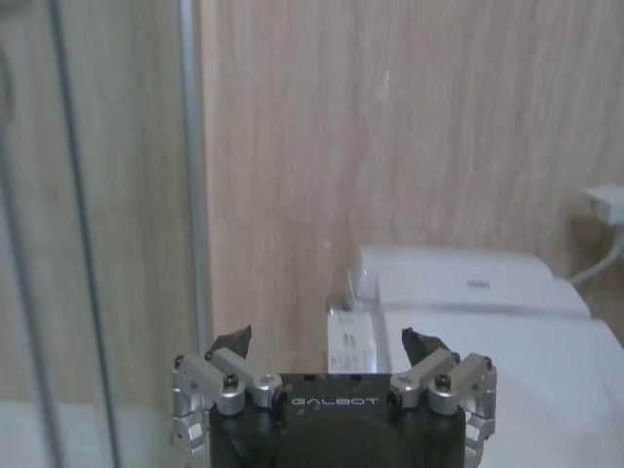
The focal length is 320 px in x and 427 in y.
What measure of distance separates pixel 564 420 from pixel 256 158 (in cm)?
67.9

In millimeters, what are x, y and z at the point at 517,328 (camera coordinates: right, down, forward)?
(332, 109, 520)

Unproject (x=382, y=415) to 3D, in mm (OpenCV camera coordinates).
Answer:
(27, 53, 127)

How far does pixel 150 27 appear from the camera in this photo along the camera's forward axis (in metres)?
0.614

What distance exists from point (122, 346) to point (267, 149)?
434mm

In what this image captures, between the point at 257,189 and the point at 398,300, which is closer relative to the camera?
the point at 398,300

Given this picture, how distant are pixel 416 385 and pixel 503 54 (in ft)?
2.612

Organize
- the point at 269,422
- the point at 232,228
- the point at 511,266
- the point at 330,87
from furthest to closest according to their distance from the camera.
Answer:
the point at 232,228 → the point at 330,87 → the point at 511,266 → the point at 269,422

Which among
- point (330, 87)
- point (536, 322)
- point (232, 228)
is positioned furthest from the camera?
point (232, 228)

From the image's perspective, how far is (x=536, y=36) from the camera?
715 mm

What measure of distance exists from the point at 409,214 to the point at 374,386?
2.328ft

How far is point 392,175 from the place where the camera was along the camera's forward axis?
2.580 feet

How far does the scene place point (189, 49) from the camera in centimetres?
68.7

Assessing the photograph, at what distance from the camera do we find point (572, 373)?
471mm

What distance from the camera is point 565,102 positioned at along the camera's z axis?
749 mm

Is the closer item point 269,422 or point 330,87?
point 269,422

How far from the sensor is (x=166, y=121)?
68.2cm

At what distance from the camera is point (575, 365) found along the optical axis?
1.571 feet

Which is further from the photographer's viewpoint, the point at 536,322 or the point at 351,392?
the point at 536,322

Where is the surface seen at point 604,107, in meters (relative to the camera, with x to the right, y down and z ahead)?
(0.690, -0.238, 0.754)

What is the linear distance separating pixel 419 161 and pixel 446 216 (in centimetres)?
13.3

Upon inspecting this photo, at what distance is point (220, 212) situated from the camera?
0.801 metres

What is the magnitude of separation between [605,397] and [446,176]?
0.453 metres
